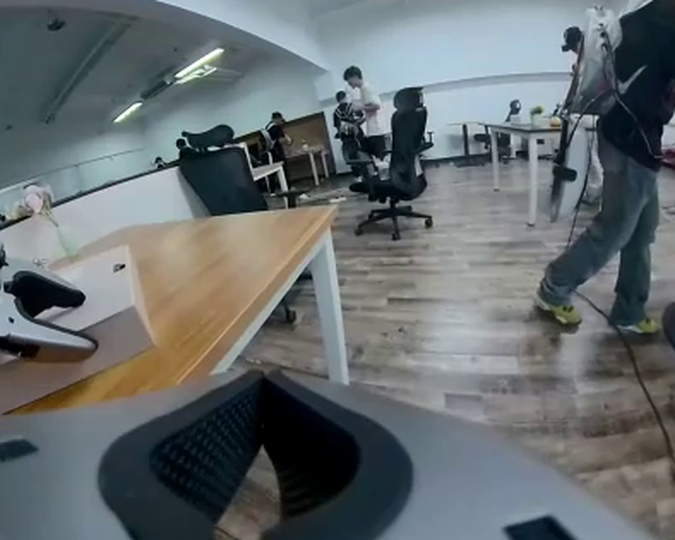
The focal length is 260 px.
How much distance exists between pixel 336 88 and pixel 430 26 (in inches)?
80.74

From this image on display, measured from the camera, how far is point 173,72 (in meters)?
3.436

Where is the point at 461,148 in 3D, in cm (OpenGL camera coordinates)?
(239.5, 216.5, -449.6)

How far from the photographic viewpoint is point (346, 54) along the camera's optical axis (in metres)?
3.935

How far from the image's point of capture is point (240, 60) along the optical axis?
4.244 meters

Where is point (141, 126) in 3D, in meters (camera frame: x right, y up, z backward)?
(-4.722, 3.606, -4.603)

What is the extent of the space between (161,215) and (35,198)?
689 millimetres

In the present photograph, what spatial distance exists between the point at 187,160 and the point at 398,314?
1.465 meters

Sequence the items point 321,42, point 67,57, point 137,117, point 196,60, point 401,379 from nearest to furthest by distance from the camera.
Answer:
point 401,379
point 67,57
point 196,60
point 321,42
point 137,117

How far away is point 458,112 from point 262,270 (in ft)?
17.180

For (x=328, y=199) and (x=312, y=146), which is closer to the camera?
(x=328, y=199)

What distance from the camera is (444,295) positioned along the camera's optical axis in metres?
1.477

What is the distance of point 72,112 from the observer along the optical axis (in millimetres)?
3204

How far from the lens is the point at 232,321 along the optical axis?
0.277 metres

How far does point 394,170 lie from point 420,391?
5.231ft

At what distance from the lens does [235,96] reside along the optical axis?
183.32 inches

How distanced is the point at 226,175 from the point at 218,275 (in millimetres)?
1319

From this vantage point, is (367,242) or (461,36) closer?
(367,242)

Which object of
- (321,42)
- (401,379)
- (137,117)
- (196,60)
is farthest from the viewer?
(137,117)

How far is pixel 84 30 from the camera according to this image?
4.973 feet

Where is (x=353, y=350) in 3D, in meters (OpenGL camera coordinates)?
(0.084, -0.378, -1.227)

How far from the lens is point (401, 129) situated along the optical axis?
5.823 ft

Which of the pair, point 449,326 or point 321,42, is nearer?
point 449,326
